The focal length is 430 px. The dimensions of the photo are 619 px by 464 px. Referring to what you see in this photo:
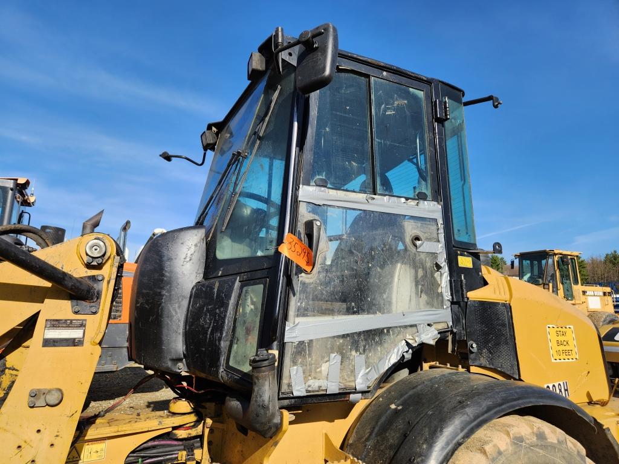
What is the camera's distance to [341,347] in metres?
2.09

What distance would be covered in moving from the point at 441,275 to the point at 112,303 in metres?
1.81

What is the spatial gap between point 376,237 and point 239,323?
2.76 feet

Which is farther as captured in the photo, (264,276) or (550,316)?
(550,316)

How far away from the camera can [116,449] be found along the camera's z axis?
227 cm

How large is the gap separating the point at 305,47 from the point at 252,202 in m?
0.84

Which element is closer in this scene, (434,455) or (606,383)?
(434,455)

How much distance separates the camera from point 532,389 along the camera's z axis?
2.32 metres

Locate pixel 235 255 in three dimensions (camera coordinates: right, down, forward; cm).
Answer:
(-40, 13, 232)

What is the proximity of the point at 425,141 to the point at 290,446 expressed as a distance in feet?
6.27

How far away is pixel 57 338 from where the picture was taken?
2035mm

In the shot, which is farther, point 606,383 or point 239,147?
point 606,383

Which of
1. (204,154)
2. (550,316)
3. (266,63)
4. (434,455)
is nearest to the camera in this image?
(434,455)

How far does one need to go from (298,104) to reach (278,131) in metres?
0.19

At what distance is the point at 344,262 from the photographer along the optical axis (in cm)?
221

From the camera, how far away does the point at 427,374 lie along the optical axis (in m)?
2.45

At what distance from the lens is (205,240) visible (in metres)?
2.53

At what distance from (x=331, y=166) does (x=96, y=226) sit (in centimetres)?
134

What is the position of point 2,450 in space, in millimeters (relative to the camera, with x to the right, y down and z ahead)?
(-1290, 919, 1824)

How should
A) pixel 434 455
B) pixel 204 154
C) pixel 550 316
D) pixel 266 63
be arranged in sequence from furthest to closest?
1. pixel 204 154
2. pixel 550 316
3. pixel 266 63
4. pixel 434 455

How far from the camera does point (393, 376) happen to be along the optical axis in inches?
101

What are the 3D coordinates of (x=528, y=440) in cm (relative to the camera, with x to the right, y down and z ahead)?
(108, 103, 215)

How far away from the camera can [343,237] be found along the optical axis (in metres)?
2.23
